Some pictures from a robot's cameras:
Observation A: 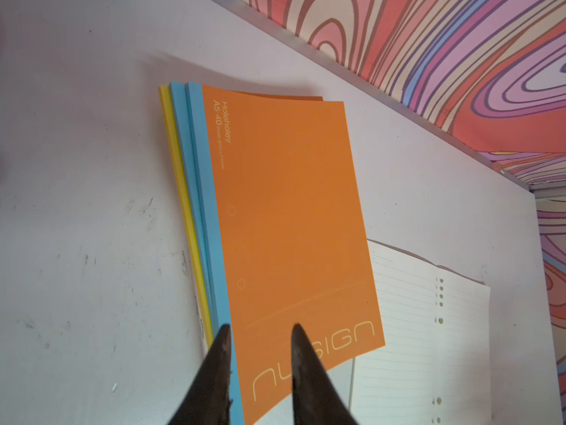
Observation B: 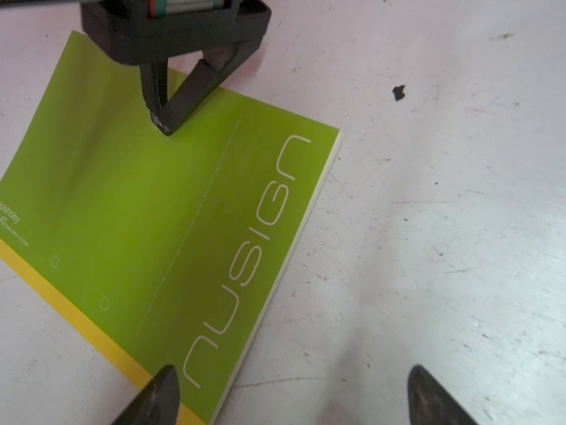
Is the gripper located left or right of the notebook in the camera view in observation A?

Left

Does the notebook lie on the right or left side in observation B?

Left

